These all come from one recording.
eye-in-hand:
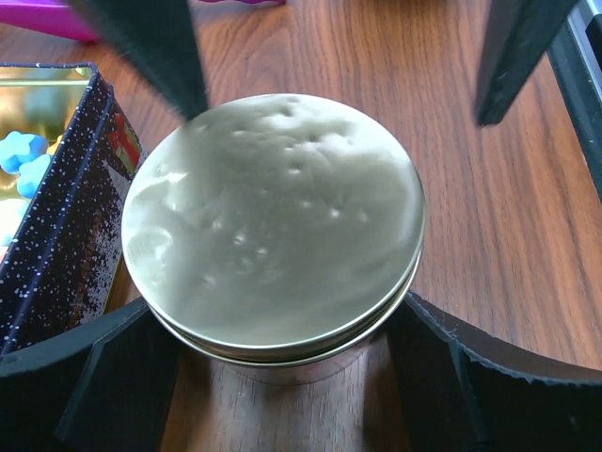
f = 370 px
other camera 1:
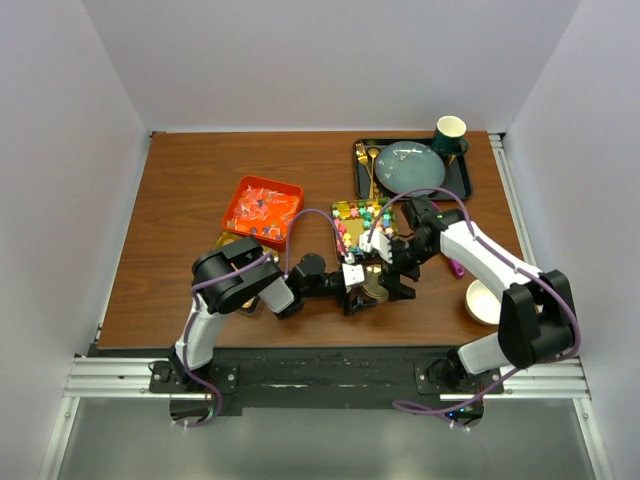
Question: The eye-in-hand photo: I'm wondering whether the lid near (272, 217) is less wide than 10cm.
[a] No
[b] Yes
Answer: b

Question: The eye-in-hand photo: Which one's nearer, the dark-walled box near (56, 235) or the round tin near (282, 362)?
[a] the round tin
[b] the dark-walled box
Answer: a

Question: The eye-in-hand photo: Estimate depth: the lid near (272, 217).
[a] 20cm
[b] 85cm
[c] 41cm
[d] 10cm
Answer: d

